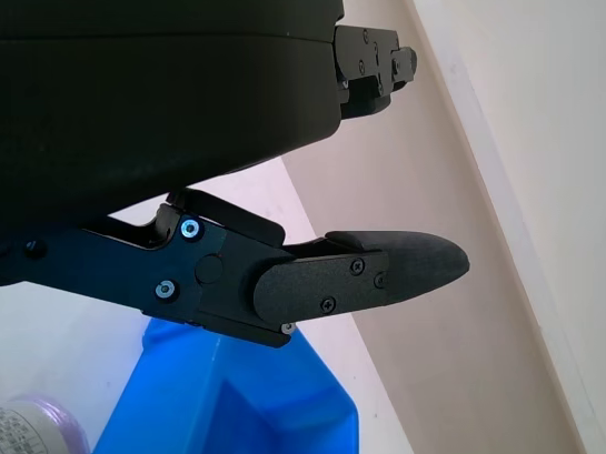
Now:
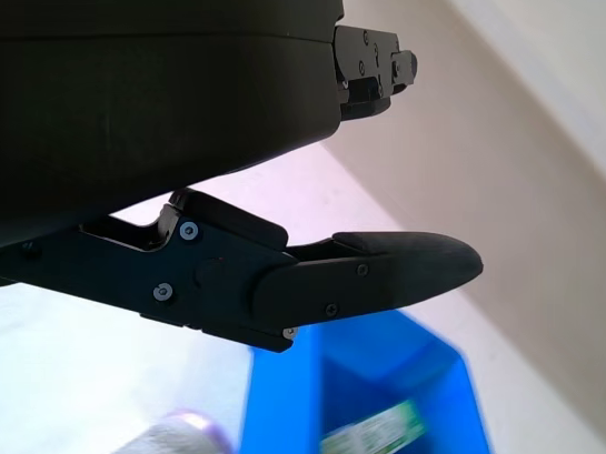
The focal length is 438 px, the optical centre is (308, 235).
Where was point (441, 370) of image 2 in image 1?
[332, 420]
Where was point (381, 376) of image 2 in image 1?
[269, 410]
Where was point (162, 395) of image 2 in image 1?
[19, 370]
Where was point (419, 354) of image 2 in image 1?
[315, 398]
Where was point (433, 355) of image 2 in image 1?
[328, 402]
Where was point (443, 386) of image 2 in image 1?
[328, 437]
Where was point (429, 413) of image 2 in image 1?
out of view
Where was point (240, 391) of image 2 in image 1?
[115, 388]
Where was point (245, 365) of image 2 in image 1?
[129, 360]
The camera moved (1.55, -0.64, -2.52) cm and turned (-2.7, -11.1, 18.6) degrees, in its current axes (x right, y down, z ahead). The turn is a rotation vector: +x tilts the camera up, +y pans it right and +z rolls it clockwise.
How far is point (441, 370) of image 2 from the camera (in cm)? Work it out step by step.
In image 1: (332, 420)
Lens distortion: small
With the camera's turn undone = (332, 420) rotated by (2.7, 11.1, -18.6) degrees = (473, 372)
Shift in x = 473 - 441 = 32 px
Pixels from centre = 473 - 308 = 165 px
Depth = (focal length · move right - pixels from centre · move ahead) / shift = (438 · 1.55 - 165 · (-2.52)) / 32 = (678.9 - (-415.8)) / 32 = 1094.7 / 32 = 34.2 cm
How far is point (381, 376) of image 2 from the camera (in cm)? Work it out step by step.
In image 1: (269, 410)
Lens distortion: small
With the camera's turn undone = (269, 410) rotated by (2.7, 11.1, -18.6) degrees = (407, 379)
Shift in x = 407 - 381 = 26 px
Pixels from centre = 407 - 308 = 99 px
Depth = (focal length · move right - pixels from centre · move ahead) / shift = (438 · 1.55 - 99 · (-2.52)) / 26 = (678.9 - (-249.48)) / 26 = 928.38 / 26 = 35.7 cm
